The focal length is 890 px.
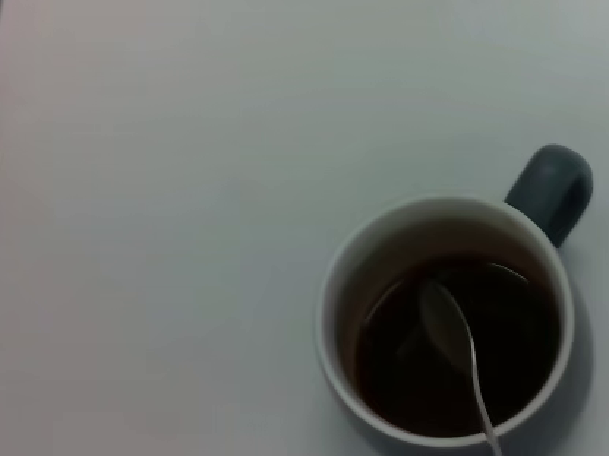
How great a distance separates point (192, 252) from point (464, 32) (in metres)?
0.16

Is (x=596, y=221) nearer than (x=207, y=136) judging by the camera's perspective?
Yes

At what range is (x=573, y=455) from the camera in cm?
33.0

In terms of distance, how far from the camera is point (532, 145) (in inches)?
14.61

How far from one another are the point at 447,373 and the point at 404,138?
0.353 feet

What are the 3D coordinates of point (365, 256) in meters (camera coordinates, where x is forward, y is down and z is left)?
(0.303, 0.010, -0.021)

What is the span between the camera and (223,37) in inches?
16.95

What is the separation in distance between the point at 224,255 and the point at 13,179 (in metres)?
0.12

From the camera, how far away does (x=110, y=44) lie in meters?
0.45

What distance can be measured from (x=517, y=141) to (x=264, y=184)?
112 mm

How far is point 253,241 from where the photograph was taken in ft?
1.29

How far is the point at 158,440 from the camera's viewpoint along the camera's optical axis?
375mm

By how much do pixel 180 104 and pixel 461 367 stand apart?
18.5 cm

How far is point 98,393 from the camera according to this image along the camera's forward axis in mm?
389

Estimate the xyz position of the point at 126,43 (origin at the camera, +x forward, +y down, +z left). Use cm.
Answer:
(44.5, -9.2, 8.8)

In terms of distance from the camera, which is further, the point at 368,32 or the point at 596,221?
the point at 368,32

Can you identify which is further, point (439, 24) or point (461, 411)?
point (439, 24)

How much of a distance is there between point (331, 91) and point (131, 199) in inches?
4.16

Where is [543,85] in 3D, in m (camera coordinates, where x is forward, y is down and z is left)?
(0.378, -0.061, -0.102)

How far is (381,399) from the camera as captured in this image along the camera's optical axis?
1.117 ft

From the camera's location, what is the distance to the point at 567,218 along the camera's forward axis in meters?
0.30
